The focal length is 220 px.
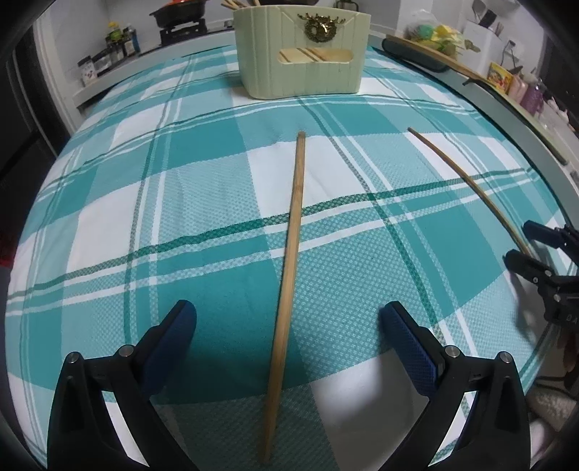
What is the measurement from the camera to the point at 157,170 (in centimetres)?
16.8

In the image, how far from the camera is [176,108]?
0.775 feet

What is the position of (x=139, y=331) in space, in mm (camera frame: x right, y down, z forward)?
(-85, 52, 100)

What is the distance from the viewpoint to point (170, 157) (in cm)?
17.7

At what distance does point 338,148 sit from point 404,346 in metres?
0.160

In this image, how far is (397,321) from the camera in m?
0.088

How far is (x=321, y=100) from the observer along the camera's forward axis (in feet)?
0.762

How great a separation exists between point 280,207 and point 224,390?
11.3cm

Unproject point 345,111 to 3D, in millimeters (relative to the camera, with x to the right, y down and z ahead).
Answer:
(66, -147, 219)

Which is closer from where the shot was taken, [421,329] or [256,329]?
[421,329]

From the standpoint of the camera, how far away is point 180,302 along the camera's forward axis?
0.097m

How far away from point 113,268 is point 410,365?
181mm

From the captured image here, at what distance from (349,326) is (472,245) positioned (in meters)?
0.120

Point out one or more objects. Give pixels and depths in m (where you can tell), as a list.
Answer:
- wooden chopstick [290, 261]: 0.123 m
- pale green utensil box [300, 54]: 0.190 m
- table [543, 174]

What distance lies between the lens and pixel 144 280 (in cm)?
11.6

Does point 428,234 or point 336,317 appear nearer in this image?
point 336,317

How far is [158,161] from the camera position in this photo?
0.176 meters

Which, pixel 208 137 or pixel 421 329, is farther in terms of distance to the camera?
pixel 208 137
